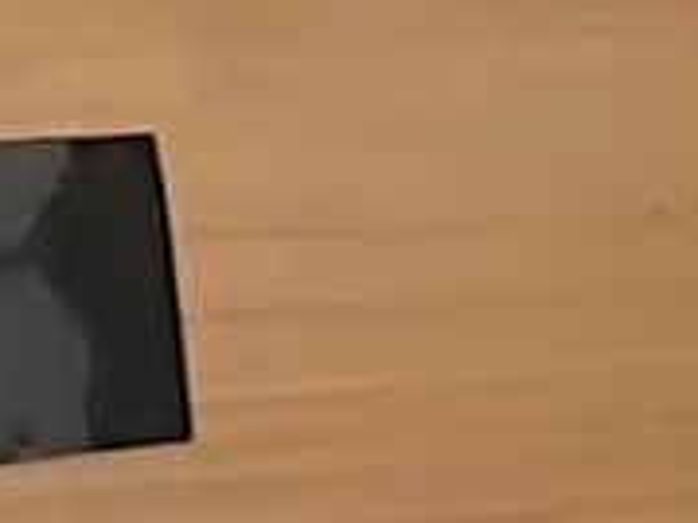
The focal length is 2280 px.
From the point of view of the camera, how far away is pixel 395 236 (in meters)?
0.445

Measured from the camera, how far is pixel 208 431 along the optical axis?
0.426 meters

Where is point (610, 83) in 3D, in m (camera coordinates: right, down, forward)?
(0.051, -0.035, 0.462)

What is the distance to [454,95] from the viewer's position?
0.454 m

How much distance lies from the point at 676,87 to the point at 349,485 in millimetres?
105

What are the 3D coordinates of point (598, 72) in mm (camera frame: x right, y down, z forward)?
(49, -37, 461)

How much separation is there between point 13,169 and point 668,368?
133mm

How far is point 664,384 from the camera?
0.453 m

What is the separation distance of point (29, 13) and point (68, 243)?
46mm

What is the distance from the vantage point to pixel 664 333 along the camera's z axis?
455mm

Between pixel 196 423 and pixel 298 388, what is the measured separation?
0.021 metres

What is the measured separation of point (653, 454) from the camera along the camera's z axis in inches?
17.75

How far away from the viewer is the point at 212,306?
430mm

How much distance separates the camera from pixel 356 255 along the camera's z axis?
1.450ft

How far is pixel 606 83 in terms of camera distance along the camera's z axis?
0.461m

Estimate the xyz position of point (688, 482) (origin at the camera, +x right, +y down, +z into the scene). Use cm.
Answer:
(6.5, 4.3, 45.2)

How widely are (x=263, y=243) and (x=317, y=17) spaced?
0.048 metres
